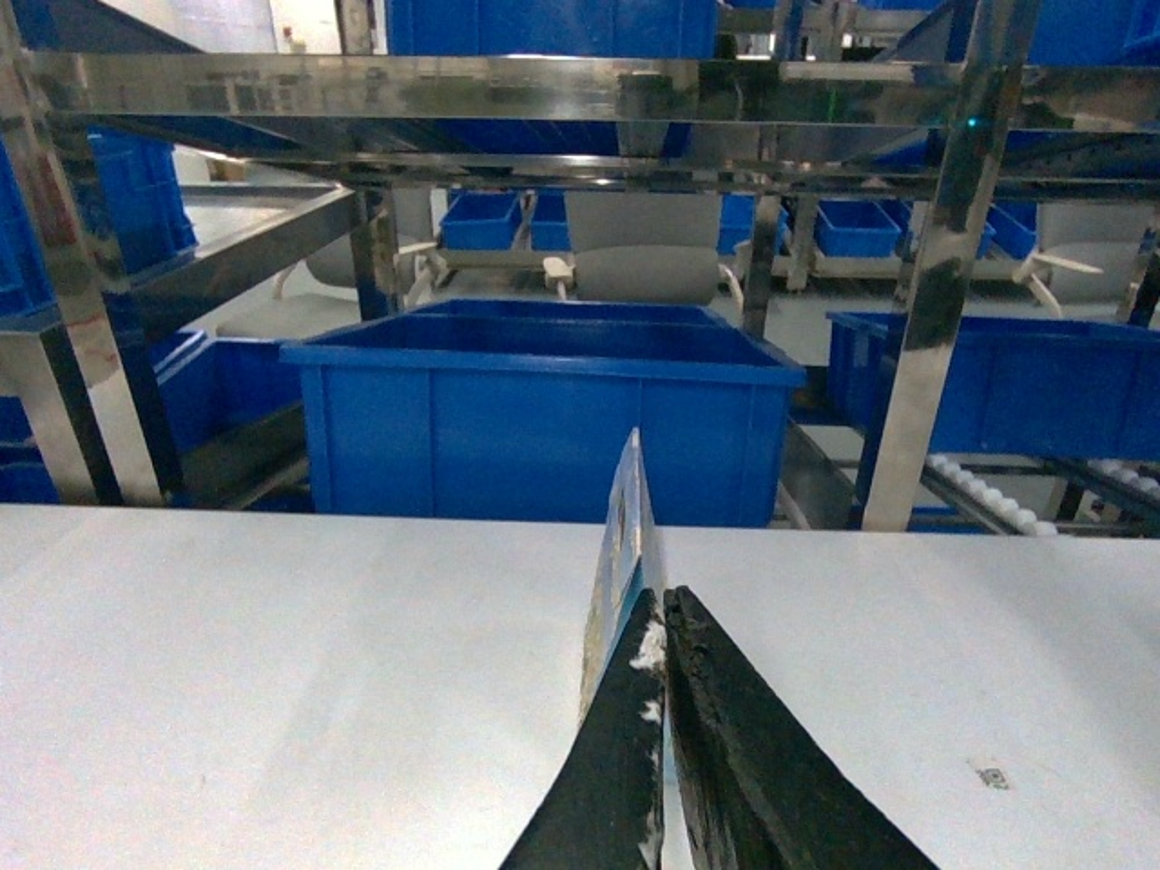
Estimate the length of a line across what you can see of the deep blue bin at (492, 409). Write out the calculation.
Real size ≈ 43.0 cm
Edge pixels: (307, 404), (785, 418)
Size in the image = sqrt((785 - 307)^2 + (418 - 404)^2) = 478 px
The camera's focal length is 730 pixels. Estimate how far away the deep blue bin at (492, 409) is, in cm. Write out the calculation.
Distance = focal length * real size / size in the image = 730 * 43.0 / 478 = 65.7 cm
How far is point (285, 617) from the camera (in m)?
0.505
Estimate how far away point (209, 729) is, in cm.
41.4
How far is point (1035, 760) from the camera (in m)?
0.408
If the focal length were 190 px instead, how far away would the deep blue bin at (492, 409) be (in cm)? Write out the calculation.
Distance = focal length * real size / size in the image = 190 * 43.0 / 478 = 17.1 cm
